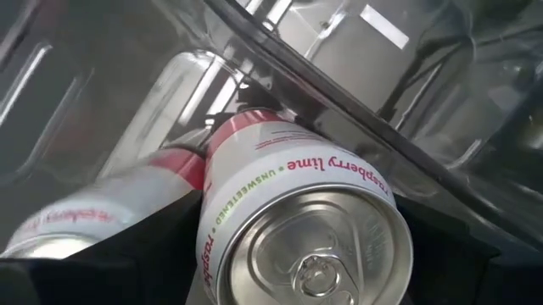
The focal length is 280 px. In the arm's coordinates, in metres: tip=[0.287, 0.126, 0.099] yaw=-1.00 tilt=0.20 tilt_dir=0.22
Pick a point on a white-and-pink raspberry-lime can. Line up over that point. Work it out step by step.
White-and-pink raspberry-lime can: pixel (288, 221)
Going straight down, the gripper lands at: (299, 203)
Error right in the image ≈ -0.009 m
Error up in the image ≈ 0.008 m (measured in the arm's xy plane; from this camera angle, the point appears below the landing spot)
Image right, in the arm's axes = (cos(yaw), sin(yaw)) = (cos(-1.00), sin(-1.00)) = (0.540, -0.841)
Image up, in the arm's axes = (-sin(yaw), cos(yaw)) = (0.841, 0.540)
Move = error right · image right + error up · image up = -0.009 · (0.540, -0.841) + 0.008 · (0.841, 0.540) = (0.002, 0.012) m
New position = tip + move = (0.287, 0.126) + (0.002, 0.012) = (0.289, 0.138) m
Distance to move = √(0.002² + 0.012²) = 0.012 m
Lined up before moving (within 0.02 m)? 0.012 < 0.02, so yes
